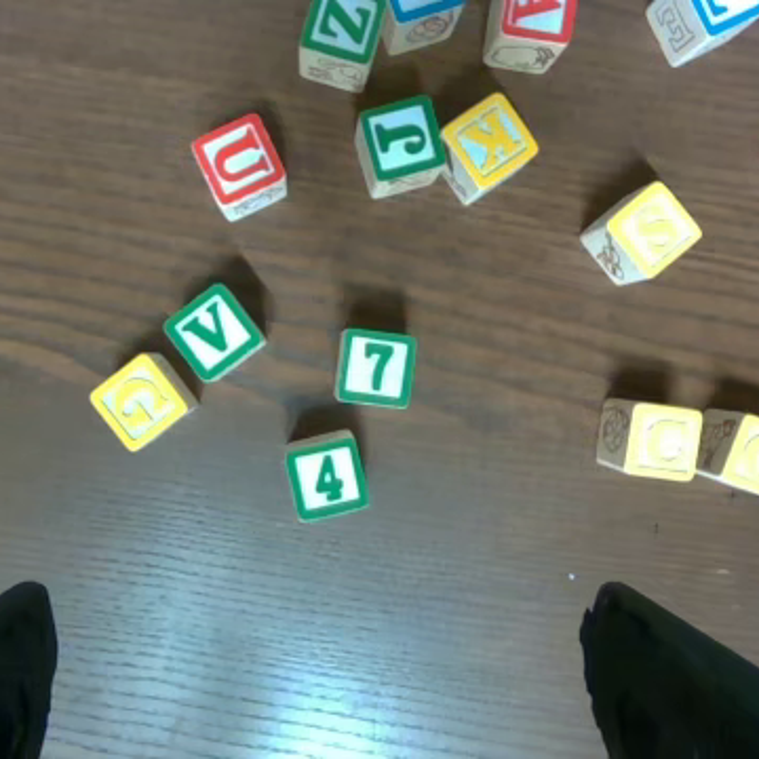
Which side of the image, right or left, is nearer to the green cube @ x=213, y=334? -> left
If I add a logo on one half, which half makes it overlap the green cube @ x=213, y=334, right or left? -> left
